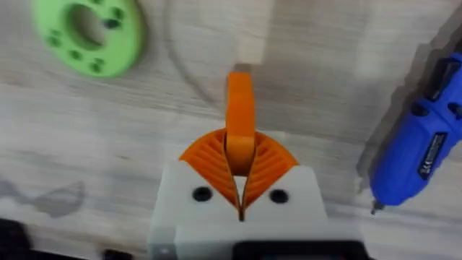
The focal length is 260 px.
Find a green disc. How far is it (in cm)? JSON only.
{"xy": [103, 60], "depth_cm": 23.5}
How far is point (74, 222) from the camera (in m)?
0.396
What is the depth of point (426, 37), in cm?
22.2
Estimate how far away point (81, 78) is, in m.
0.268
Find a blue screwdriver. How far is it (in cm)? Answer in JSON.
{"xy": [429, 133], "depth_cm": 22.5}
